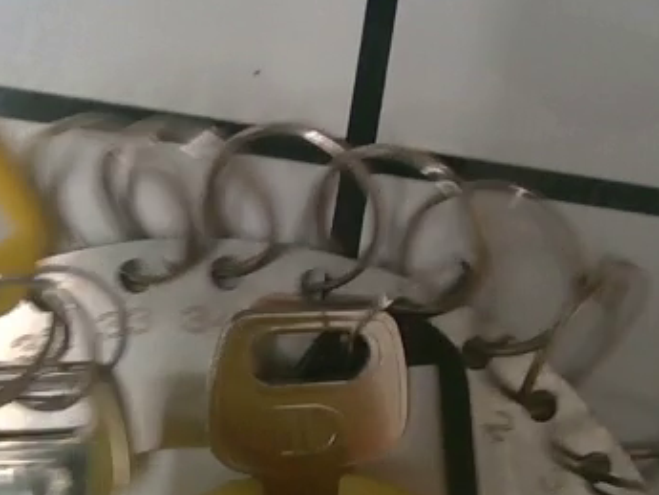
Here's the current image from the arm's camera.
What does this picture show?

It shows a blurry close-up of a key and several metal rings threaded through holes in a curved metal plate.

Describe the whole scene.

A curved metal plate with holes along its edge holds a row of metal rings, and a key with a wide slot in its head is in front of it. Parts of yellow objects show at the left and bottom edges. Behind is a pale surface crossed by dark lines, and the picture is rather blurry.

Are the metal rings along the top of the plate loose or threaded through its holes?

Threaded through the holes

Does the silver key at (x=21, y=467) lie beyond 3.9 cm of the camera? Return JSON.

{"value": true}

Please determine how far apart the point at (x=297, y=417) and the spot at pixel (x=457, y=331) are. (Unit: cm) Return JSON.

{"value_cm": 2.5}

